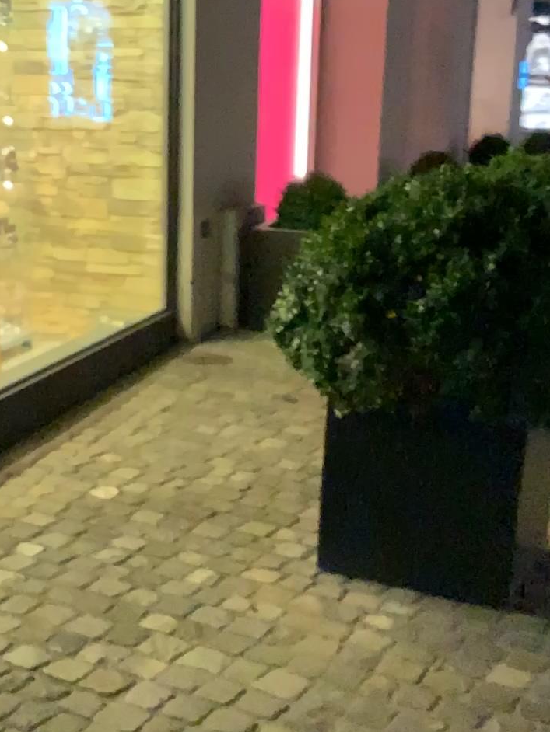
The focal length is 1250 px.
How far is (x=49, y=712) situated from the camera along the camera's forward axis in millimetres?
2400

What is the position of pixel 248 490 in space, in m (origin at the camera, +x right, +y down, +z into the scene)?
(-0.08, 0.38, 3.82)

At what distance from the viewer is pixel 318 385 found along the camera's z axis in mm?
3054

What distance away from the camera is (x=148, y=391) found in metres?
4.94

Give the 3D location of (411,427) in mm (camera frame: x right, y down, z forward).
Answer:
(327, 147, 3015)

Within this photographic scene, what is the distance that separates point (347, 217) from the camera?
3.10m

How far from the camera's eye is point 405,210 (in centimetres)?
300

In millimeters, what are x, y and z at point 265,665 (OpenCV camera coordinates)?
(-19, 646, 2655)

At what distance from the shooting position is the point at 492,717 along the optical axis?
8.21 ft

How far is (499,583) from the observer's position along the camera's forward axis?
299 centimetres

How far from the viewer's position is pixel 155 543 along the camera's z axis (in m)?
3.32

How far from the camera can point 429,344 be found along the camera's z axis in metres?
2.78
